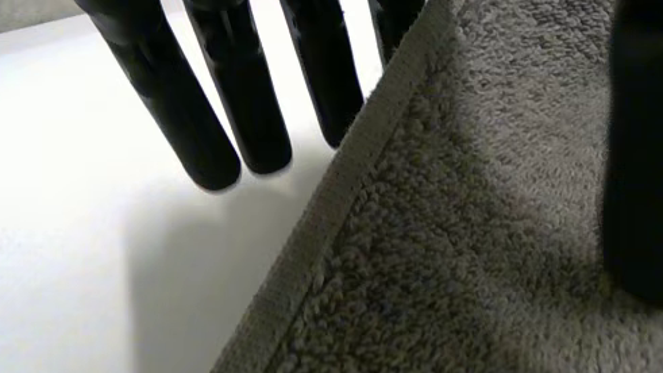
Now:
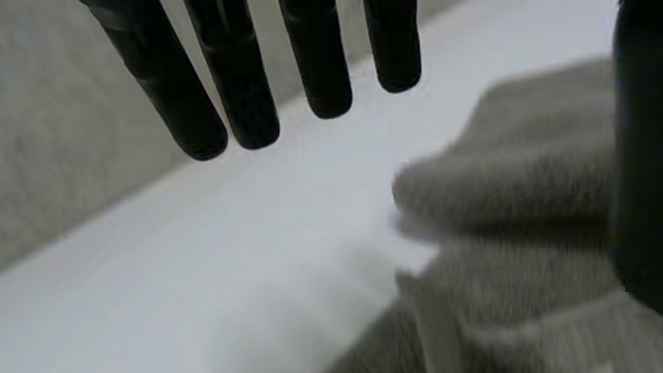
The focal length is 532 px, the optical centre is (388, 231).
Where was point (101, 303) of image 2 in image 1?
out of view
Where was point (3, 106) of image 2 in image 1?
out of view
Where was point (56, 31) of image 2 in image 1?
out of view
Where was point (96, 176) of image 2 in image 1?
out of view
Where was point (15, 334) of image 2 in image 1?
out of view
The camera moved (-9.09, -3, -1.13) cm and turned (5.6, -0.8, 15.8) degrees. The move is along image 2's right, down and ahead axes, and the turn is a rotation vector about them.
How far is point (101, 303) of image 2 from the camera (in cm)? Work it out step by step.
In image 1: out of view, so can't triangulate
Depth by eye: about 42.4 cm
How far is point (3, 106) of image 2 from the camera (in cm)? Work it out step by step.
In image 1: out of view, so can't triangulate
Depth by eye: about 51.1 cm
